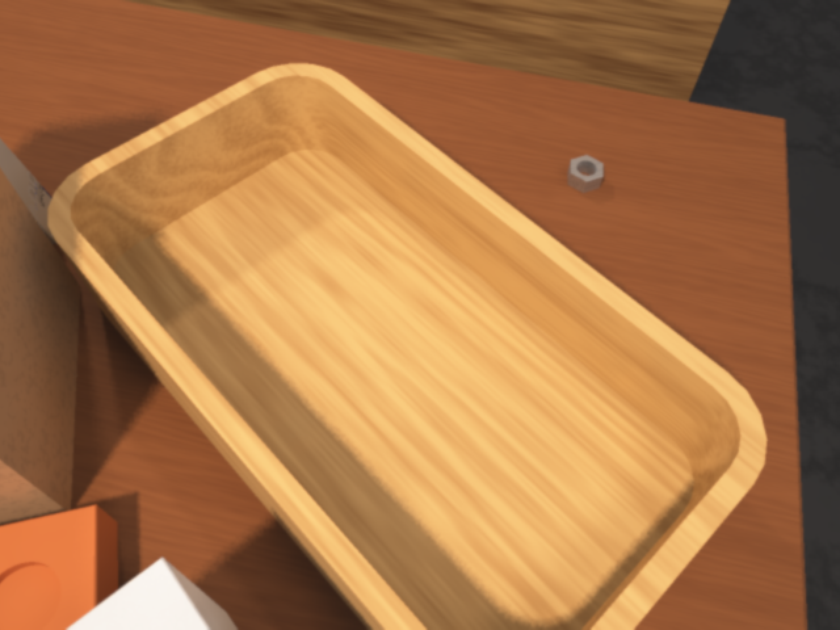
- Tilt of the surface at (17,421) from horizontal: 90 degrees
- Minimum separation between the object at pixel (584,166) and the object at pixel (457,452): 7.1 cm
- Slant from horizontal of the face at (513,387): 0 degrees
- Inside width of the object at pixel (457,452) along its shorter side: 12.3 cm
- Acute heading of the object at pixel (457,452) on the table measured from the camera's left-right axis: 47 degrees
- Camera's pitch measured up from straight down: 33 degrees
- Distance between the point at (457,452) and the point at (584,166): 17.0 cm
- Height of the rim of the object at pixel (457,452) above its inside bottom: 4.5 cm
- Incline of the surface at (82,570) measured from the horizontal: 0 degrees
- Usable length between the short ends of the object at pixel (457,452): 24.4 cm
